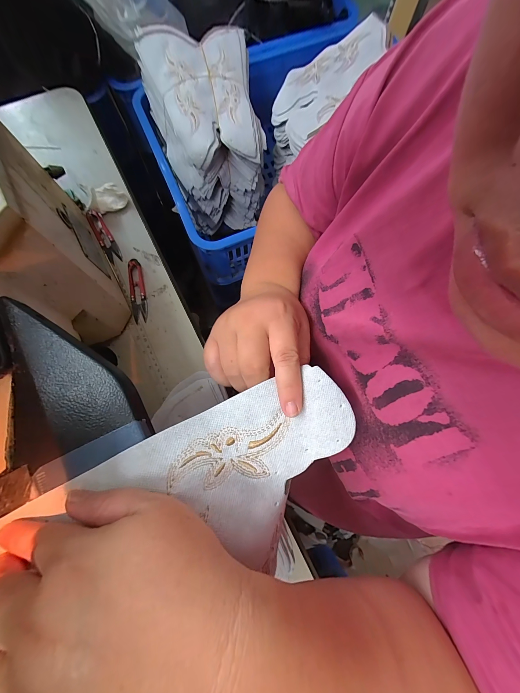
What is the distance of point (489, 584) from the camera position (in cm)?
16.0

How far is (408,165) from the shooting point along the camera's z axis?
0.622ft

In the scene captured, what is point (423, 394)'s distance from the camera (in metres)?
0.189

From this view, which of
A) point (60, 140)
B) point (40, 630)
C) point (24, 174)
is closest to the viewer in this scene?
point (40, 630)

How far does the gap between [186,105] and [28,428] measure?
0.524 metres

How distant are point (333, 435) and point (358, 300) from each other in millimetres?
111

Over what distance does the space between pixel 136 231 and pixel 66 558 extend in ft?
1.451

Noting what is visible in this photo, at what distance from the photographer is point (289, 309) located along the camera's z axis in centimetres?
21.0

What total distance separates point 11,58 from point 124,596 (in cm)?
95.9

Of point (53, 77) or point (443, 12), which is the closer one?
point (443, 12)

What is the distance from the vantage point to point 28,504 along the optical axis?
17.1cm

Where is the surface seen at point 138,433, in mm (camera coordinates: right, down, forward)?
(-85, 61, 185)

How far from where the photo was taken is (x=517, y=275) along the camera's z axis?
2.42 inches

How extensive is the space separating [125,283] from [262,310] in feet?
1.002

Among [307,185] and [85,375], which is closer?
[85,375]

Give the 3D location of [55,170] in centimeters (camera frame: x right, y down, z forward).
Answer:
(-29.1, -25.0, 37.5)

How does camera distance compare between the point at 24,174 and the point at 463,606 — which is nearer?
the point at 463,606

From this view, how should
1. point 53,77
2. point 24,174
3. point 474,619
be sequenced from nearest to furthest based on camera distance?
1. point 474,619
2. point 24,174
3. point 53,77

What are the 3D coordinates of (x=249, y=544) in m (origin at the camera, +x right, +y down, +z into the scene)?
(-0.007, 0.137, 0.184)

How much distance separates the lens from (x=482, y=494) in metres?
0.158

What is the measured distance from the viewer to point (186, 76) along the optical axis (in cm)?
44.6

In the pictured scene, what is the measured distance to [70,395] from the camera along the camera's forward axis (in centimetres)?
19.1

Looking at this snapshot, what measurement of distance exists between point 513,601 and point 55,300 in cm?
42.3
